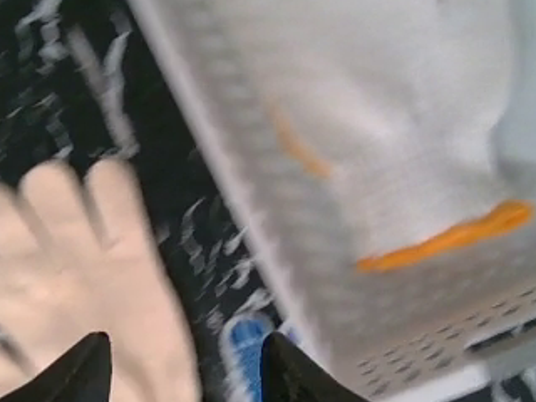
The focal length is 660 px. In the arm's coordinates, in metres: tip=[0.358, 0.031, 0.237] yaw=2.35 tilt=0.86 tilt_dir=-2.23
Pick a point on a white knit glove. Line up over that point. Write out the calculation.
White knit glove: at (372, 36)
Where the gripper would land: (248, 289)
Error right in the image ≈ 0.065 m
Error up in the image ≈ 0.137 m
Image right, in the arm's axes = (cos(yaw), sin(yaw)) = (cos(2.35), sin(2.35)) = (-0.703, 0.711)
Image up, in the arm's axes = (-sin(yaw), cos(yaw)) = (-0.711, -0.703)
Move = error right * image right + error up * image up = 0.065 * (-0.703, 0.711) + 0.137 * (-0.711, -0.703) = (-0.143, -0.050) m
Goal = tip + move = (0.358, 0.031) + (-0.143, -0.050) = (0.215, -0.019) m
Length of the move = sqrt((-0.143)^2 + (-0.050)^2) = 0.151 m
Lined up already (within 0.02 m)? 0.151 >= 0.02, so no
